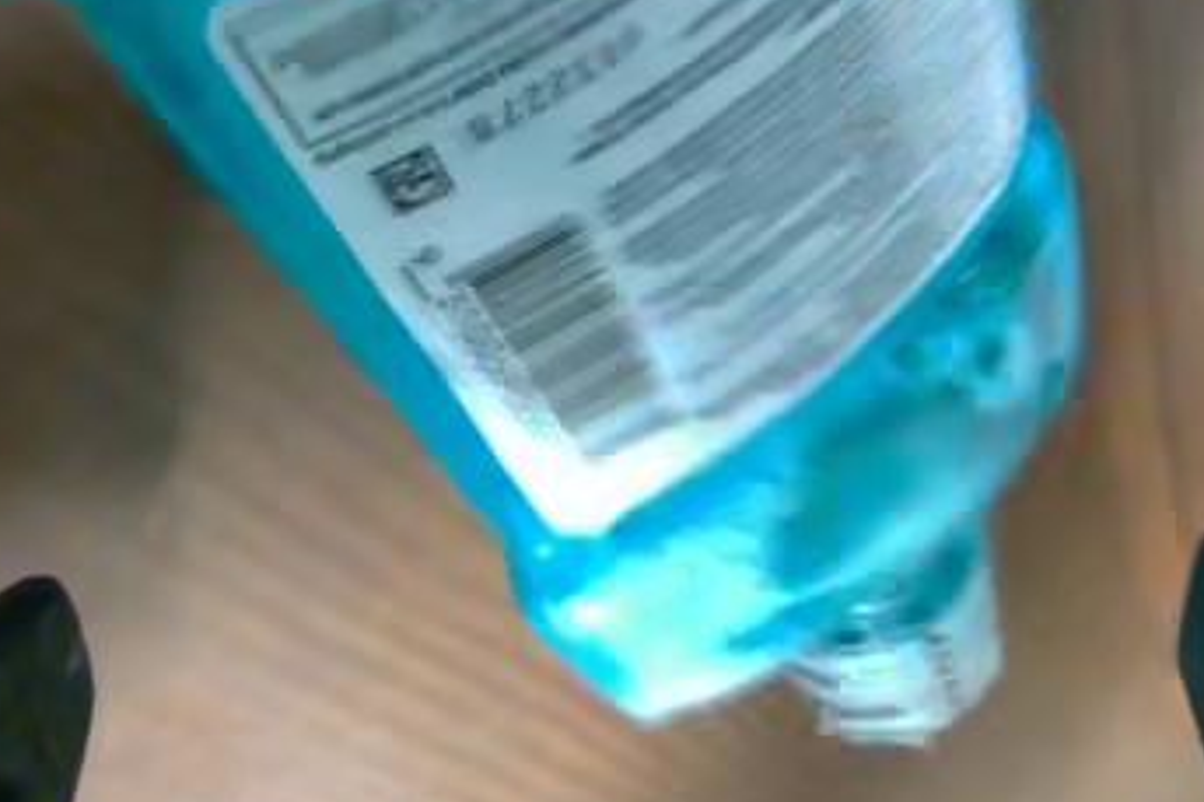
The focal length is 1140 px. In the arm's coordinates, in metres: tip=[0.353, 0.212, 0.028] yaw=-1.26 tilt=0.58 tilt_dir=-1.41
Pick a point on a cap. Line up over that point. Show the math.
Cap: at (901, 663)
Where the gripper would land: (565, 609)
Error right in the picture ≈ 0.042 m
Error up in the picture ≈ -0.031 m
Picture right, in the arm's axes = (cos(yaw), sin(yaw)) = (cos(-1.26), sin(-1.26)) = (0.306, -0.952)
Picture up, in the arm's axes = (-sin(yaw), cos(yaw)) = (0.952, 0.306)
Move = error right * picture right + error up * picture up = 0.042 * (0.306, -0.952) + (-0.031) * (0.952, 0.306) = (-0.017, -0.049) m
Goal = tip + move = (0.353, 0.212) + (-0.017, -0.049) = (0.336, 0.163) m
Distance to move = sqrt((-0.017)^2 + (-0.049)^2) = 0.052 m
Already lined up (within 0.02 m)? 0.052 >= 0.02, so no
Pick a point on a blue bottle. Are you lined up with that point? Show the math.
Blue bottle: at (544, 1)
Where the gripper would land: (565, 609)
Error right in the picture ≈ -0.004 m
Error up in the picture ≈ 0.056 m
Picture right, in the arm's axes = (cos(yaw), sin(yaw)) = (cos(-1.26), sin(-1.26)) = (0.306, -0.952)
Picture up, in the arm's axes = (-sin(yaw), cos(yaw)) = (0.952, 0.306)
Move = error right * picture right + error up * picture up = -0.004 * (0.306, -0.952) + 0.056 * (0.952, 0.306) = (0.052, 0.021) m
Goal = tip + move = (0.353, 0.212) + (0.052, 0.021) = (0.405, 0.233) m
Distance to move = sqrt(0.052^2 + 0.021^2) = 0.056 m
Lined up (within 0.02 m)? 0.056 >= 0.02, so no
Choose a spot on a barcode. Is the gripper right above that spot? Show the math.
Barcode: at (544, 316)
Where the gripper would land: (565, 609)
Error right in the picture ≈ -0.003 m
Error up in the picture ≈ 0.033 m
Picture right, in the arm's axes = (cos(yaw), sin(yaw)) = (cos(-1.26), sin(-1.26)) = (0.306, -0.952)
Picture up, in the arm's axes = (-sin(yaw), cos(yaw)) = (0.952, 0.306)
Move = error right * picture right + error up * picture up = -0.003 * (0.306, -0.952) + 0.033 * (0.952, 0.306) = (0.030, 0.013) m
Goal = tip + move = (0.353, 0.212) + (0.030, 0.013) = (0.383, 0.225) m
Distance to move = sqrt(0.030^2 + 0.013^2) = 0.033 m
Lined up (within 0.02 m)? 0.033 >= 0.02, so no
